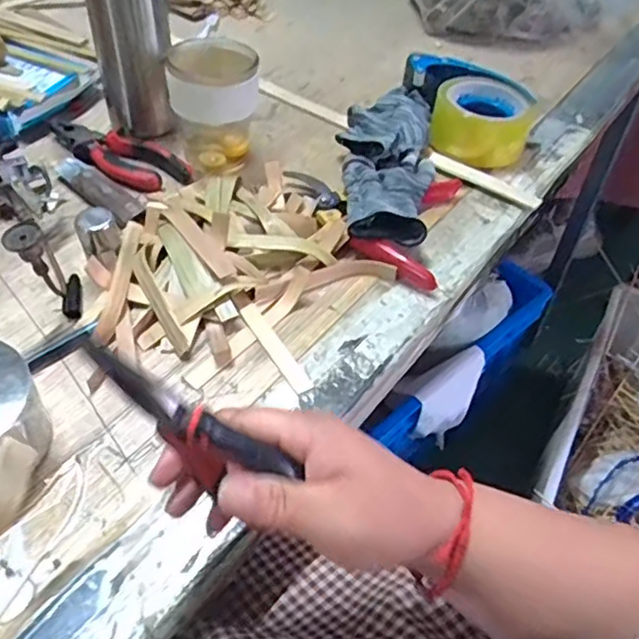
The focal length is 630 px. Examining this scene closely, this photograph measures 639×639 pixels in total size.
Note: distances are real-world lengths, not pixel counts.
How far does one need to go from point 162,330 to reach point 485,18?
61.9 centimetres

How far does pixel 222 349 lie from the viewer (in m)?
0.485

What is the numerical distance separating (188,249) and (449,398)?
0.571 m

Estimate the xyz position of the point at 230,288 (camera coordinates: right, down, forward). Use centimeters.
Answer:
(-7.2, -2.5, 51.4)

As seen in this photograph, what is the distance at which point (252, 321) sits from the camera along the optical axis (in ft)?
1.669

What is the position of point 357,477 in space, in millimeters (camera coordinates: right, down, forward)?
(18, 74, 296)

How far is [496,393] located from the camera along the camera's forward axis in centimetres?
103.8

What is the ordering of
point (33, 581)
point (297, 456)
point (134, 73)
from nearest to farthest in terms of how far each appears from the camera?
1. point (297, 456)
2. point (33, 581)
3. point (134, 73)

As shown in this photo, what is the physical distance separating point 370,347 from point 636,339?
79.2 cm

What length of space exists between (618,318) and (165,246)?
34.93 inches

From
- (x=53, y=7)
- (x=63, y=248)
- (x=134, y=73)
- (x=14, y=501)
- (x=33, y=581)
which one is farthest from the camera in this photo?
(x=53, y=7)

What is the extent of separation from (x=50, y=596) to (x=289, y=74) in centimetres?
63.6

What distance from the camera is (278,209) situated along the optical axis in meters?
0.587

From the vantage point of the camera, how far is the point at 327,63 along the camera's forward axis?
789mm

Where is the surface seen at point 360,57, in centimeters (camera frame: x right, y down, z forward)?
(5.1, -32.4, 78.6)

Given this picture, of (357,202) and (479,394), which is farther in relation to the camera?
(479,394)

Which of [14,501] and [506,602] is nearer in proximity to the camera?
[14,501]

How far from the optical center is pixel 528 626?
1.047ft

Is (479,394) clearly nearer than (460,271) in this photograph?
No

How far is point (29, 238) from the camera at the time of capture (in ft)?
1.477

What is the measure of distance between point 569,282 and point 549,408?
1.308ft

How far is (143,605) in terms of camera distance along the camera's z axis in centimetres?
36.3

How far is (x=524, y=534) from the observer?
33.1 centimetres
